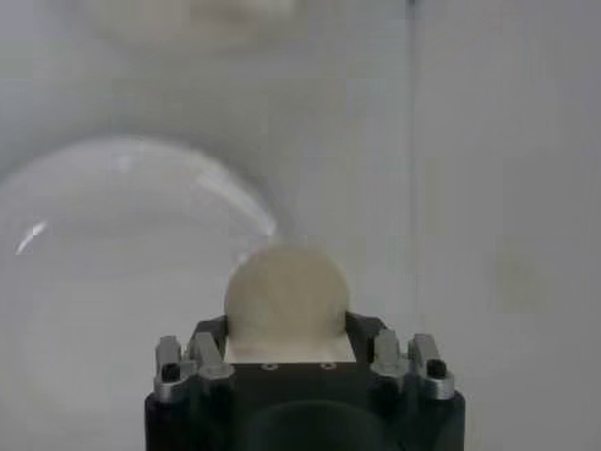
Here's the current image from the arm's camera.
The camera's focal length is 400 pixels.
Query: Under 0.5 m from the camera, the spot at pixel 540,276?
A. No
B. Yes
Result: B. Yes
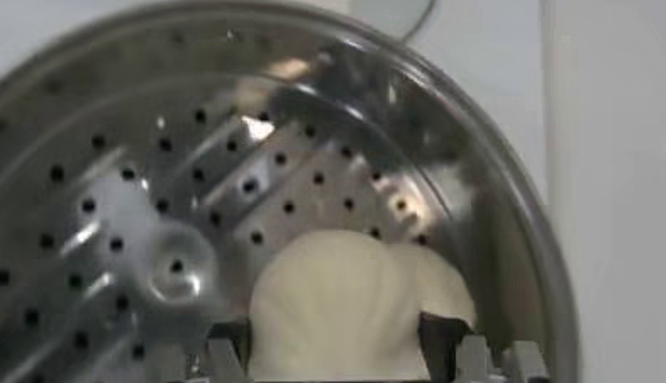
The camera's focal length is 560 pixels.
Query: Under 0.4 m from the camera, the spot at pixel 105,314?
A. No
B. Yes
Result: B. Yes
